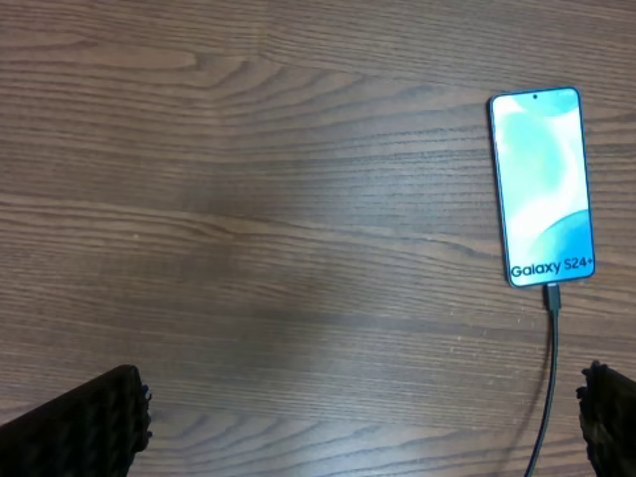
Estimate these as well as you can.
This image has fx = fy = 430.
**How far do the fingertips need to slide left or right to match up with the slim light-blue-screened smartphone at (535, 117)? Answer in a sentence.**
It's 15 centimetres to the right.

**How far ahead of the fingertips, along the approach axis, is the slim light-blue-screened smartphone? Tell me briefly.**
Approximately 28 centimetres.

